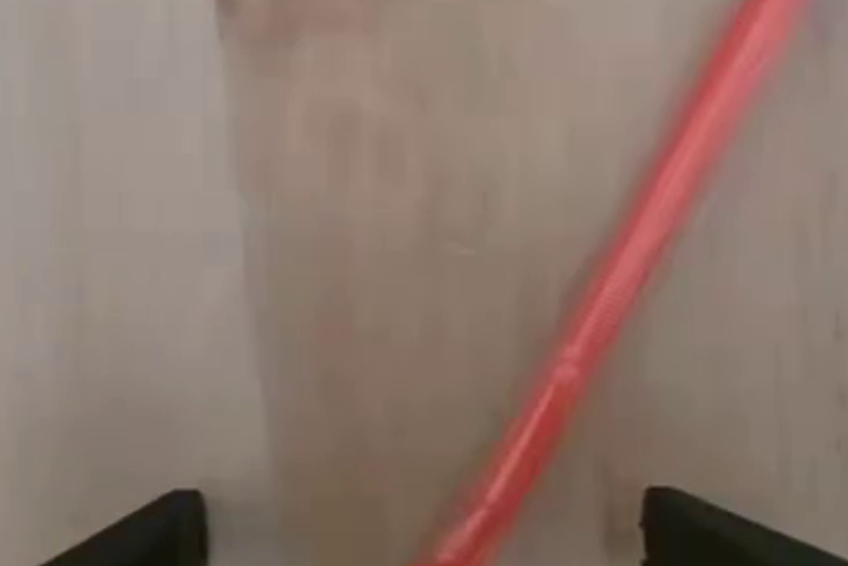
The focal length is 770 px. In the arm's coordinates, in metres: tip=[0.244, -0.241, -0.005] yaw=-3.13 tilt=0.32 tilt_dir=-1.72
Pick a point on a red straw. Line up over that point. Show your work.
Red straw: at (542, 413)
Spot straight below the gripper: (424, 520)
Error right in the image ≈ 0.018 m
Error up in the image ≈ 0.017 m
Image right, in the arm's axes = (cos(yaw), sin(yaw)) = (cos(-3.13), sin(-3.13)) = (-1.000, -0.012)
Image up, in the arm's axes = (-sin(yaw), cos(yaw)) = (0.012, -1.000)
Move = error right · image right + error up · image up = 0.018 · (-1.000, -0.012) + 0.017 · (0.012, -1.000) = (-0.018, -0.017) m
Goal = tip + move = (0.244, -0.241) + (-0.018, -0.017) = (0.226, -0.258) m
Length of the move = √((-0.018)² + (-0.017)²) = 0.025 m
Lined up already (within 0.02 m)? 0.025 ≥ 0.02, so no
